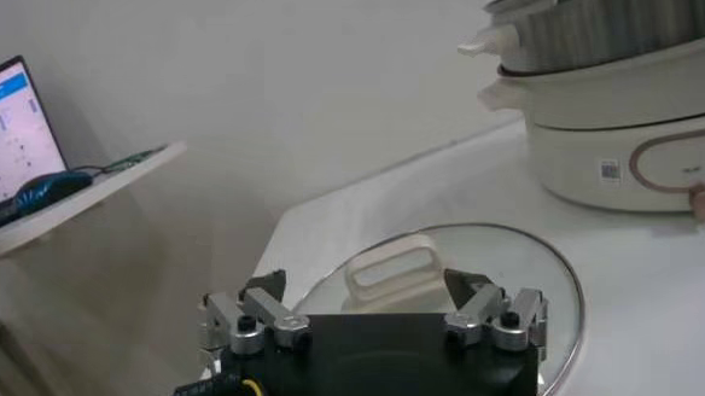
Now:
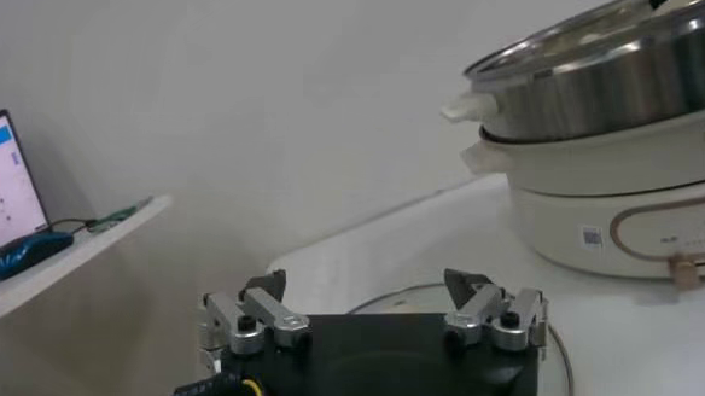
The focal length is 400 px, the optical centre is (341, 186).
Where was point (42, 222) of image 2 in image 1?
[62, 169]
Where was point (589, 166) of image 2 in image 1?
[611, 94]
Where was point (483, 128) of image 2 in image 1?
[502, 66]
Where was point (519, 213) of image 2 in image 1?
[535, 153]
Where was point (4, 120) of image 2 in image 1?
[19, 66]
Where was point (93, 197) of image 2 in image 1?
[110, 145]
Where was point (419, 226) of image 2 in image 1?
[432, 174]
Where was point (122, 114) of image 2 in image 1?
[135, 61]
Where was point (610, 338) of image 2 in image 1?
[622, 267]
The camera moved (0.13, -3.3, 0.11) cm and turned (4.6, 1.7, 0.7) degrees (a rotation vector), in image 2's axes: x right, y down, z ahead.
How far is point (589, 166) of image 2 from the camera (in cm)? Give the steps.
In image 1: (611, 94)
Lens distortion: small
Corrected for the turn = (611, 94) rotated by (-4.6, -1.7, -0.7) degrees = (589, 126)
Disparity in y = 126 - 166 = -40 px
Pixels from centre = 126 - 186 = -60 px
Depth = (focal length · move down - pixels from centre · move ahead) / disparity = (400 · (-3.3) - (-60) · 0.11) / (-40) = (-1320 - (-6.6)) / (-40) = -1313.4 / (-40) = 32.8 cm
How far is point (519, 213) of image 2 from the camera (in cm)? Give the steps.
In image 1: (535, 153)
Lens distortion: small
Corrected for the turn = (535, 153) rotated by (-4.6, -1.7, -0.7) degrees = (520, 183)
Disparity in y = 183 - 213 = -30 px
Pixels from centre = 183 - 186 = -3 px
Depth = (focal length · move down - pixels from centre · move ahead) / disparity = (400 · (-3.3) - (-3) · 0.11) / (-30) = (-1320 - (-0.33)) / (-30) = -1319.67 / (-30) = 44.0 cm
